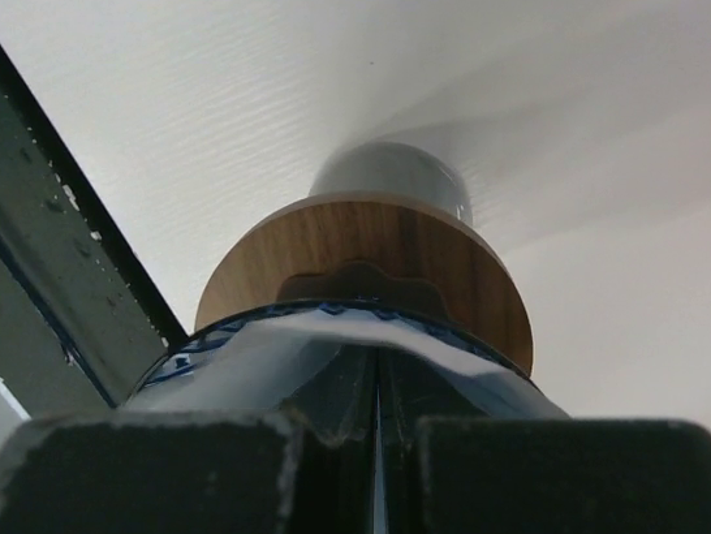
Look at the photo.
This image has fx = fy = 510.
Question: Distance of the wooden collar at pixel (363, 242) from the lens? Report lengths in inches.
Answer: From the lens, the wooden collar at pixel (363, 242) is about 4.8 inches away.

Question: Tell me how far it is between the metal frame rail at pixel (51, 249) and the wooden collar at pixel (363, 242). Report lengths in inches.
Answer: The distance separating the metal frame rail at pixel (51, 249) and the wooden collar at pixel (363, 242) is roughly 10.1 inches.

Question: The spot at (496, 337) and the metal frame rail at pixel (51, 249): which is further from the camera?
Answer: Depth comparison of the spot at (496, 337) and the metal frame rail at pixel (51, 249): the farther is the metal frame rail at pixel (51, 249).

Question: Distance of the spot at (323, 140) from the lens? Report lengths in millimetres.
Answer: From the viewpoint of this photo, the spot at (323, 140) is 265 millimetres away.

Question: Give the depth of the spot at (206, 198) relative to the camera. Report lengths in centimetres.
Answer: The estimated depth of the spot at (206, 198) from the camera is 28.4 centimetres.

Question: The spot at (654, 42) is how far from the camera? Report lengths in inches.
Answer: The spot at (654, 42) has a depth from the camera of 9.1 inches.

